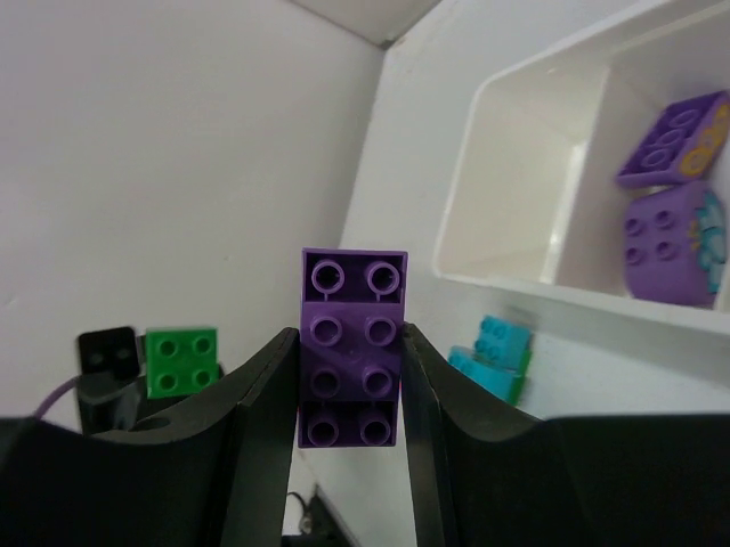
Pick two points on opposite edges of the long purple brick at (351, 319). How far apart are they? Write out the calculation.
Physical span ~ 6.1 cm
Edge pixels: (346, 445), (355, 251)
Span in the image = sqrt((355 - 346)**2 + (445 - 251)**2) = 194 px
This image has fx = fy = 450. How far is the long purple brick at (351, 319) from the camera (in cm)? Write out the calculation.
Distance = focal length * physical span / span in the image = 450 * 6.1 / 194 = 14.1 cm
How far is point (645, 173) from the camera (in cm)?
23.4
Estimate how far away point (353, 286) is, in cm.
14.0
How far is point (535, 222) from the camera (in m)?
0.337
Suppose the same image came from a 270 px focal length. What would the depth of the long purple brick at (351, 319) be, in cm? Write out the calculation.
Distance = focal length * physical span / span in the image = 270 * 6.1 / 194 = 8.5 cm
